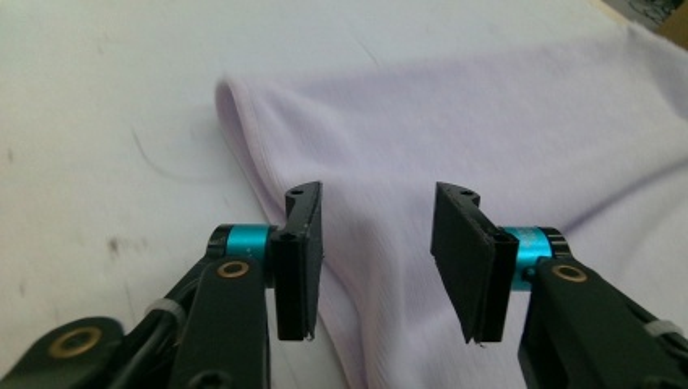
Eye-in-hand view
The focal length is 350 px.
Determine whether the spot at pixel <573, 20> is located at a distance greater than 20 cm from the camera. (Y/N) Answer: Y.
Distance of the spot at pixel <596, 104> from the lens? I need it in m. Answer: Around 0.265 m.
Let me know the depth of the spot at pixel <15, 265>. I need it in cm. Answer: Roughly 11.5 cm.
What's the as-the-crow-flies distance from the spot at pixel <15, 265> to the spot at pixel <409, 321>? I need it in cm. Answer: roughly 13.2 cm
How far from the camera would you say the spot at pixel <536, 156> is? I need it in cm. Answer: Approximately 21.2 cm.
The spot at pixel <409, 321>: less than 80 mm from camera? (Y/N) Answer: N.
